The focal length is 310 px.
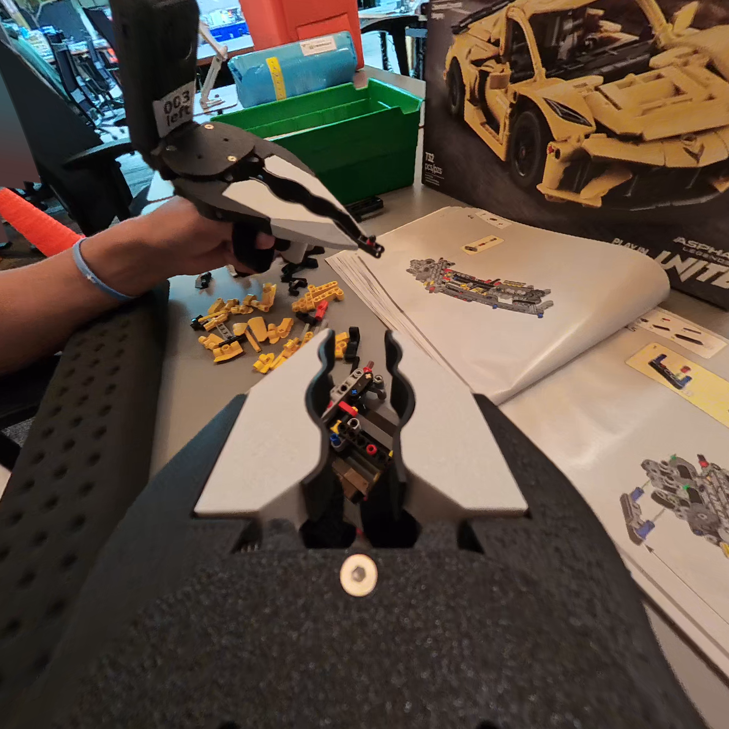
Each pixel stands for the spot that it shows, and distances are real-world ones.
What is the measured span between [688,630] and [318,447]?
0.20 m

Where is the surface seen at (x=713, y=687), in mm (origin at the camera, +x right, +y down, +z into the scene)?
(147, 135, 128)

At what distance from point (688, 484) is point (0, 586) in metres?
0.39

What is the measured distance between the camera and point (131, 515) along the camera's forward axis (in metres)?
0.06

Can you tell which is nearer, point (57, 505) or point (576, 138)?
point (57, 505)

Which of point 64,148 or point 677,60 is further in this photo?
point 64,148

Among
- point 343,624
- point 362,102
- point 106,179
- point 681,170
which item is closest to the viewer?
point 343,624

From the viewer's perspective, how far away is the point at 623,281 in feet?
0.79

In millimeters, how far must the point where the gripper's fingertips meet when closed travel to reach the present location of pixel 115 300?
307

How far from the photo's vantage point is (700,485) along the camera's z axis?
0.564ft

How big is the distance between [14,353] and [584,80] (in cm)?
58.1

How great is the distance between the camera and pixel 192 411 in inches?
10.10

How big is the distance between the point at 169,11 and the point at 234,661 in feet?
0.90

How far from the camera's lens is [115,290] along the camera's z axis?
0.996 ft

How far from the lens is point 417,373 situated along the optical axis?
104 millimetres

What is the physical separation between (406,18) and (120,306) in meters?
1.54

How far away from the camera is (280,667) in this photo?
4.1 cm

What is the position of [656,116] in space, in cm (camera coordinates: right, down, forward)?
(21.6, -18.4, 22.7)

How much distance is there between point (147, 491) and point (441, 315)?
0.25 metres

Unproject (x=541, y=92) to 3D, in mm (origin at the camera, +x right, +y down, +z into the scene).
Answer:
(162, -250, 281)

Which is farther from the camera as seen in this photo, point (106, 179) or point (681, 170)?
point (106, 179)

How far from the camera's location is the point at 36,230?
1.83m

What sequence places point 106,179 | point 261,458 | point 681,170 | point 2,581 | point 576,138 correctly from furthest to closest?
point 106,179
point 576,138
point 681,170
point 2,581
point 261,458

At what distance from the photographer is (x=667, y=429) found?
192mm

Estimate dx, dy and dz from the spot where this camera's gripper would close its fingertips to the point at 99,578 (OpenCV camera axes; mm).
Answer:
(-45, 52, -99)

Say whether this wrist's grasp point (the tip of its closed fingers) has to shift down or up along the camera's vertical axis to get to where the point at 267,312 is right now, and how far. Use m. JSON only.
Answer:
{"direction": "up", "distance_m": 0.040}

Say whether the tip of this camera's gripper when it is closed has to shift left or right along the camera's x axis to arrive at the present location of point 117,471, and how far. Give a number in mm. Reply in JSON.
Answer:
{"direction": "left", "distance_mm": 169}
